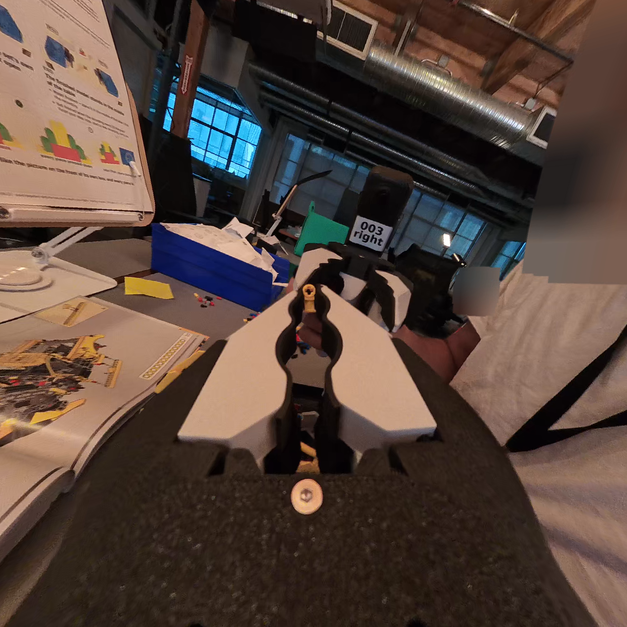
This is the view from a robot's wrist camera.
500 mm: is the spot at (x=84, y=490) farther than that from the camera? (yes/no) no
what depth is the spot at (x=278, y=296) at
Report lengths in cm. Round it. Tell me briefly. The z-distance from the camera to the spot at (x=278, y=296) is 71 cm.
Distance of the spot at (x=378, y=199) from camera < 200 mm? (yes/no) no
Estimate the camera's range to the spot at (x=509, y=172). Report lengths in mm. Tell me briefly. The spot at (x=509, y=172) appears at a camera distance of 4718 mm.
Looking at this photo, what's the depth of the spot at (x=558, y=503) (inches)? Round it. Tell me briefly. Looking through the camera, the spot at (x=558, y=503) is about 9 in away.
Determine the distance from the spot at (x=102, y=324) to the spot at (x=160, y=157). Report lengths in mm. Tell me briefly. The spot at (x=102, y=324) and the spot at (x=160, y=157) sit about 1237 mm from each other.
